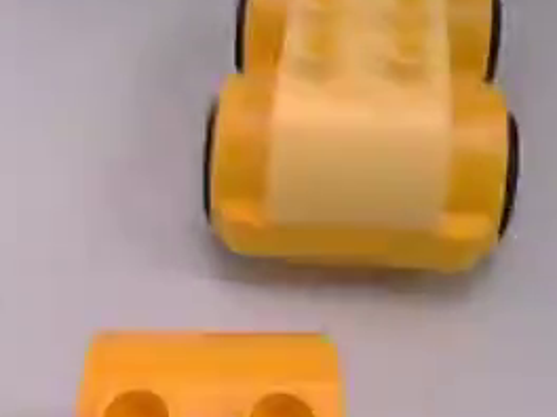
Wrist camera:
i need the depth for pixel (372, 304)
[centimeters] Its depth is about 16.8 cm.
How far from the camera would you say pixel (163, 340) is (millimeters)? Roughly 103 mm from the viewpoint.
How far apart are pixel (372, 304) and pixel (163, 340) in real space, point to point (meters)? Around 0.073 m.
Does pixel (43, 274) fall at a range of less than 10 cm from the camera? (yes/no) no
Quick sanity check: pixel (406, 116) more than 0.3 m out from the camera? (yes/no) no
